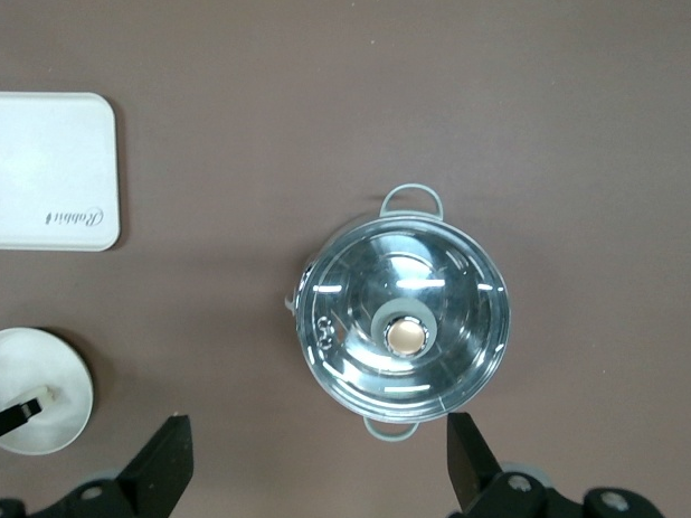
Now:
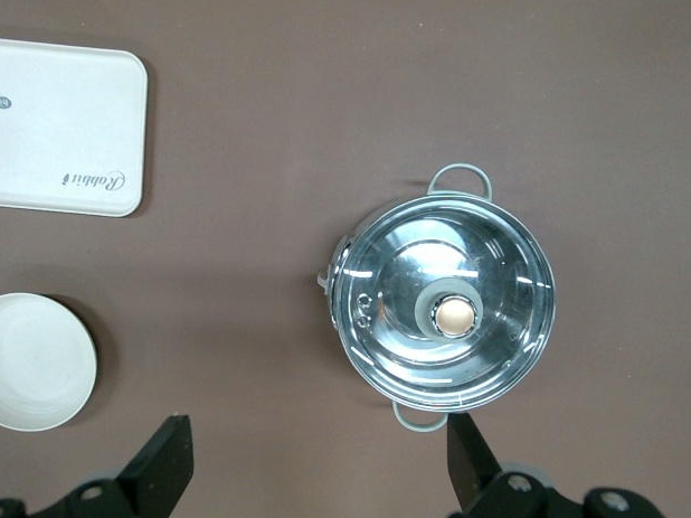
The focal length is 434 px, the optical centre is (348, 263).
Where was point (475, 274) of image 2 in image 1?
[441, 283]
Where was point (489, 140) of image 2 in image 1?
[447, 150]
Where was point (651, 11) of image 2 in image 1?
[601, 10]
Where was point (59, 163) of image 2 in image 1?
[41, 204]
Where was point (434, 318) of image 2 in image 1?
[386, 338]
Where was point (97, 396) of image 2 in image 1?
[97, 419]
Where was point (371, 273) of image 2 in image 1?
[338, 291]
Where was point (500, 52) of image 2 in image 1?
[452, 62]
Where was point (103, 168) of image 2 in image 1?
[82, 205]
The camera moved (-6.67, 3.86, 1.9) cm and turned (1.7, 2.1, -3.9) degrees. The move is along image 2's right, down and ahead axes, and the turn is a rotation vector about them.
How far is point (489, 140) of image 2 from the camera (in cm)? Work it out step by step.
Same point in image 1: (447, 150)
Lens distortion: small
Corrected for the turn = (447, 150) rotated by (-1.7, -2.1, 3.9) degrees = (437, 171)
Shift in x = 437 - 489 = -52 px
Pixels from centre = 437 - 348 = 89 px
Depth = (focal length · move right - pixels from centre · move ahead) / shift = (434 · (-6.67) - 89 · 1.9) / (-52) = (-2894.78 - 169.1) / (-52) = -3063.88 / (-52) = 58.9 cm
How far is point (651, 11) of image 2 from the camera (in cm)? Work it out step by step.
Same point in image 1: (601, 10)
Lens distortion: small
Corrected for the turn = (601, 10) rotated by (-1.7, -2.1, 3.9) degrees = (592, 48)
Shift in x = 592 - 651 = -59 px
Pixels from centre = 592 - 348 = 244 px
Depth = (focal length · move right - pixels from centre · move ahead) / shift = (434 · (-6.67) - 244 · 1.9) / (-59) = (-2894.78 - 463.6) / (-59) = -3358.38 / (-59) = 56.9 cm
